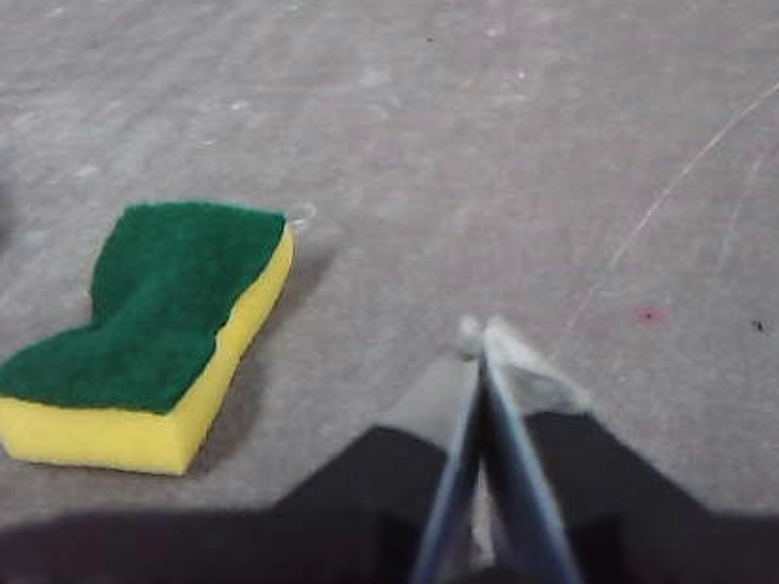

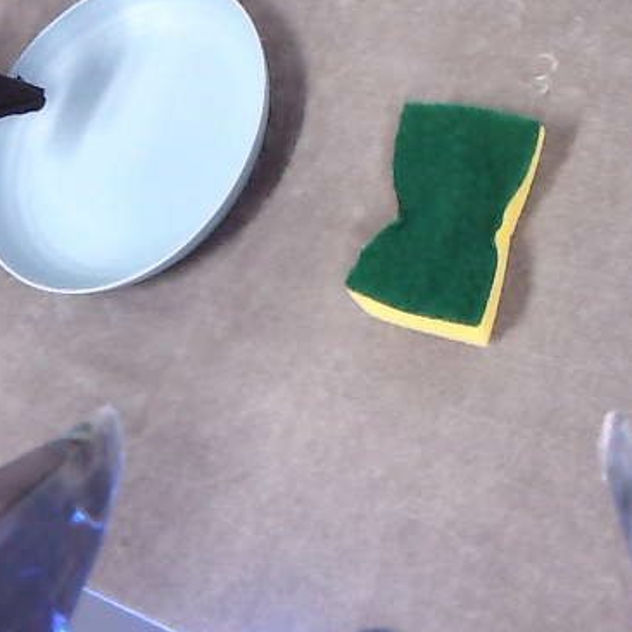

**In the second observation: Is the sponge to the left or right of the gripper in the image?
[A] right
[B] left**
A

